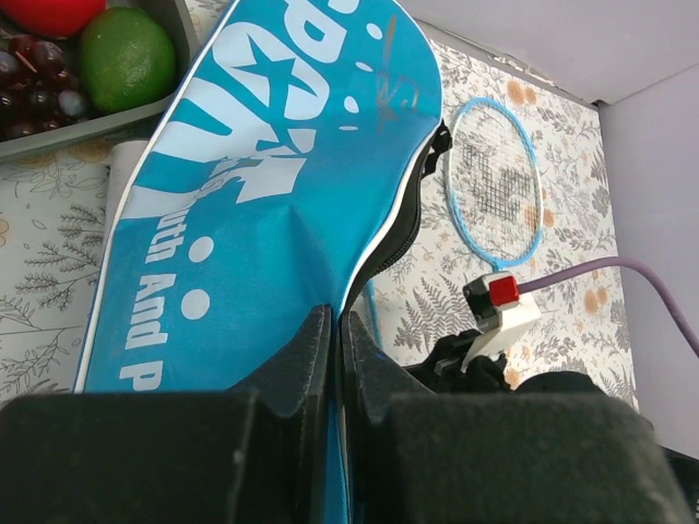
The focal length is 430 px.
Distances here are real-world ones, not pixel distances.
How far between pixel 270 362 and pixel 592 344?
2.355 feet

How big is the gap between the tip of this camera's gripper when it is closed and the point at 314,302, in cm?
1.1

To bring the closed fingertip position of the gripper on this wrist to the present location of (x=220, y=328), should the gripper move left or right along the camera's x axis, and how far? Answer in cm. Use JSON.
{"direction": "left", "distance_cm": 4.2}

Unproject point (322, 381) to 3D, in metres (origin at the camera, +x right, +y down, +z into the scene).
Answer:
(-0.004, 0.023, 0.085)

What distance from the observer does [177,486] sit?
0.096 ft

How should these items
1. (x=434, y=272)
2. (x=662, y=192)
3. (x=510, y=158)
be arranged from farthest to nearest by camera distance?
1. (x=662, y=192)
2. (x=510, y=158)
3. (x=434, y=272)

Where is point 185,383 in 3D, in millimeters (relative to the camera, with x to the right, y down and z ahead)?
(-57, 43, 155)

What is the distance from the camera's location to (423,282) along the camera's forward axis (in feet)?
1.640

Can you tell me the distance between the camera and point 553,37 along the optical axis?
63.9 cm

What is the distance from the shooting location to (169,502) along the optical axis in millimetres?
29

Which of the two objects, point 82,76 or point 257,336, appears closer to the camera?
point 257,336

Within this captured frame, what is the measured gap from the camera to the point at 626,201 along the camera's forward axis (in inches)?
31.34

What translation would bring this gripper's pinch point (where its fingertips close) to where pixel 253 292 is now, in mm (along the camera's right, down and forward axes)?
(-30, -9, 7)

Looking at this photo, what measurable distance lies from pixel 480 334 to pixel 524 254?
30.8 cm

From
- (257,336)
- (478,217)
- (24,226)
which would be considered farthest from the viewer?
(478,217)

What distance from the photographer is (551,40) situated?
2.115 feet

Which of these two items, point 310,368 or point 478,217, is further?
point 478,217

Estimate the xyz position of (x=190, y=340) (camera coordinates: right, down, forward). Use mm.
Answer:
(-56, 27, 158)

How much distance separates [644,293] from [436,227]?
500mm

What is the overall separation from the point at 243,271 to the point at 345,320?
0.176 feet

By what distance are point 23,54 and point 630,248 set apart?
2.980ft

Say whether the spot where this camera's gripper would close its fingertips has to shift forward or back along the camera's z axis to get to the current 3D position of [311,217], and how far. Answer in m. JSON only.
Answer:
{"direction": "forward", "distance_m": 0.019}

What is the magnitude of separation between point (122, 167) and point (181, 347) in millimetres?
209

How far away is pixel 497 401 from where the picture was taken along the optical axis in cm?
3.3

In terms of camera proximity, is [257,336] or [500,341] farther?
[500,341]

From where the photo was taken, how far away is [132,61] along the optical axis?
1.004 feet

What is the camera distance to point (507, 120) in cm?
63.9
